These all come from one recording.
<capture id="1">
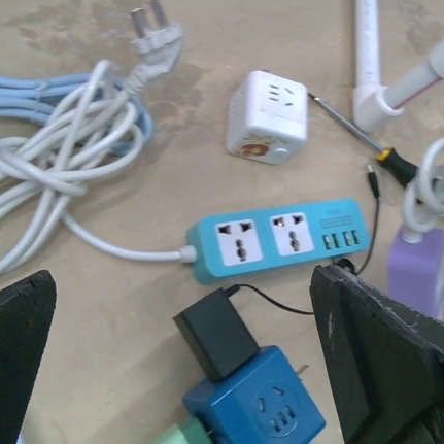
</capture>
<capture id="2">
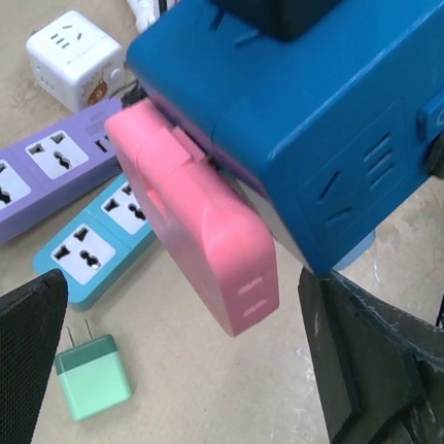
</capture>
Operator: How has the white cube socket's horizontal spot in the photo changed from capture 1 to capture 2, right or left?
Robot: Left.
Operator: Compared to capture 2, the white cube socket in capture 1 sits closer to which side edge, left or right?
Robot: Right.
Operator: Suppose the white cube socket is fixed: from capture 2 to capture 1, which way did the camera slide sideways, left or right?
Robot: Left.
